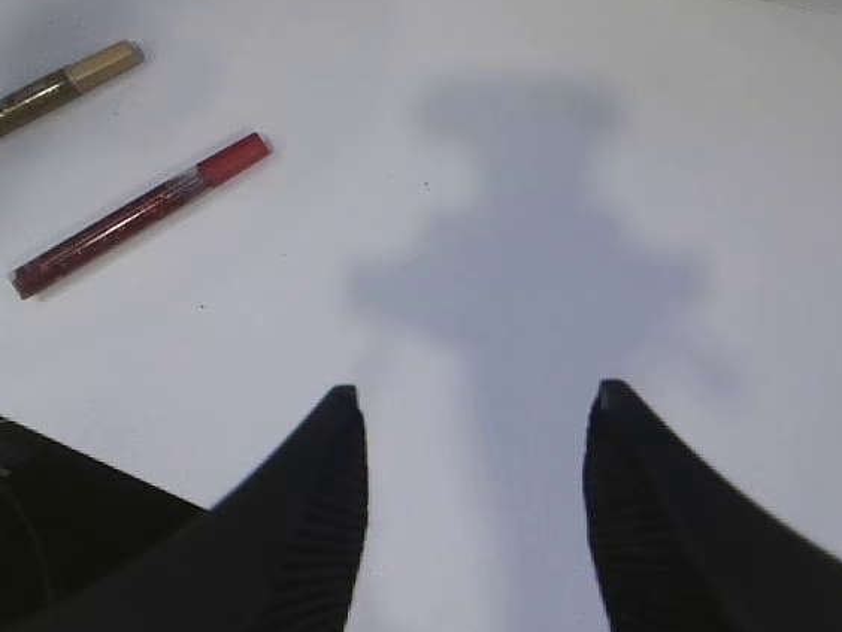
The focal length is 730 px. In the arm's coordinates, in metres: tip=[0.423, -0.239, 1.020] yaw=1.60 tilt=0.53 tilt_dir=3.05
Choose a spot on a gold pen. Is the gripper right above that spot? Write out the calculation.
Gold pen: pixel (81, 76)
Spot straight below the gripper: (432, 350)
Error right in the picture ≈ -0.168 m
Error up in the picture ≈ 0.133 m
Picture right, in the arm's axes = (cos(yaw), sin(yaw)) = (cos(1.60), sin(1.60)) = (-0.029, 1.000)
Picture up, in the arm's axes = (-sin(yaw), cos(yaw)) = (-1.000, -0.029)
Move = error right * picture right + error up * picture up = -0.168 * (-0.029, 1.000) + 0.133 * (-1.000, -0.029) = (-0.128, -0.172) m
New position = tip + move = (0.423, -0.239) + (-0.128, -0.172) = (0.295, -0.411) m
Length of the move = sqrt((-0.128)^2 + (-0.172)^2) = 0.214 m
Lined up (within 0.02 m)? 0.214 >= 0.02, so no
